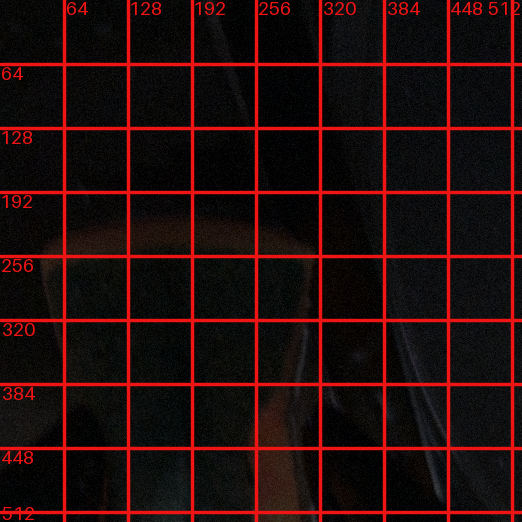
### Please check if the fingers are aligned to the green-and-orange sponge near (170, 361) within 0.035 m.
Yes.

